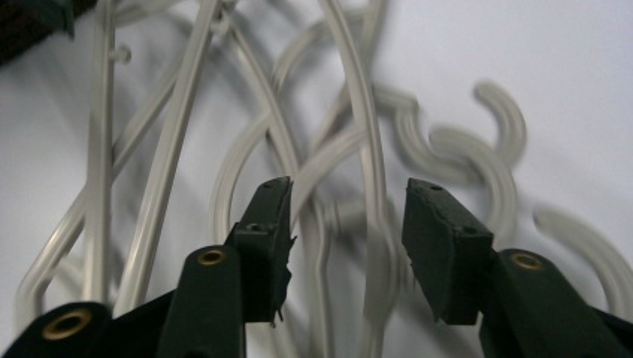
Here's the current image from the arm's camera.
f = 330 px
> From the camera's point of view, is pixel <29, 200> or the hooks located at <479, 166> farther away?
pixel <29, 200>
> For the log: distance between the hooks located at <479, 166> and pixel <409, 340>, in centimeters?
9 centimeters
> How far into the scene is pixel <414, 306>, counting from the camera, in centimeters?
14 centimeters
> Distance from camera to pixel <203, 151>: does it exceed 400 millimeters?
no
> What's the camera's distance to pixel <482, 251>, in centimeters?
7 centimeters
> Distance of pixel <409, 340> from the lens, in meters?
0.14 meters
